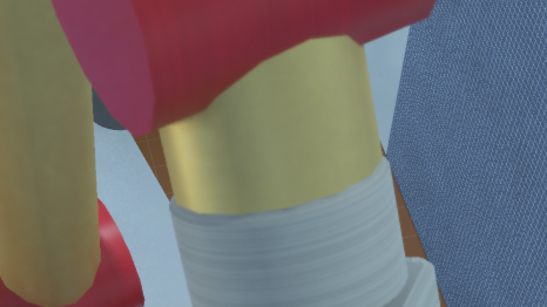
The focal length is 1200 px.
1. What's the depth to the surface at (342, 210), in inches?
13.0
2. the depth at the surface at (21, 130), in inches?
21.4
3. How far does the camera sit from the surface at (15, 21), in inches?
18.7
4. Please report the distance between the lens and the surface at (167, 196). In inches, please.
36.9
